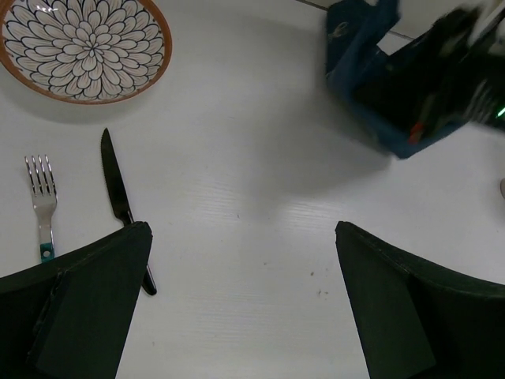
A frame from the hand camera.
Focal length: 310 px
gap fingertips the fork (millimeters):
308
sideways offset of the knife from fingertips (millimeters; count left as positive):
+165
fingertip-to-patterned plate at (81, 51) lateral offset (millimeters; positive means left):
+222
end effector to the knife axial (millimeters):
165
